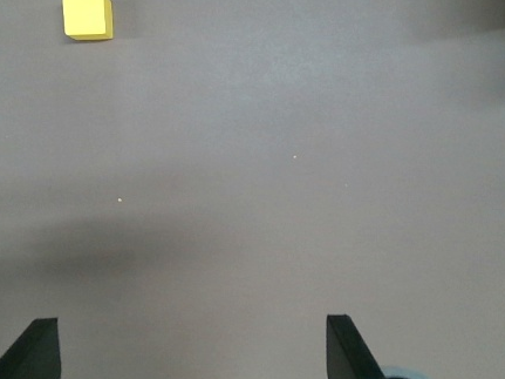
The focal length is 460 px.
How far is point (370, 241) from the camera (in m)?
0.63
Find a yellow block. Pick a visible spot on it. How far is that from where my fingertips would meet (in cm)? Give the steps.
Where the fingertips would meet: pixel (193, 324), depth ~ 16.4 cm
Yellow block: pixel (88, 17), depth ~ 54.0 cm
Ahead = object depth - fingertip depth = 54.0 - 16.4 = 37.6 cm
Right of the fingertips ~ -15.0 cm
Down from the fingertips ~ -22.9 cm
Distance = sqrt(ahead**2 + right**2 + down**2) = sqrt(37.6**2 + (-15.0)**2 + (-22.9)**2) = 46.5 cm
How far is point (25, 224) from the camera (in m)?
0.62
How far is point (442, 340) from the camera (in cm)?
65.2
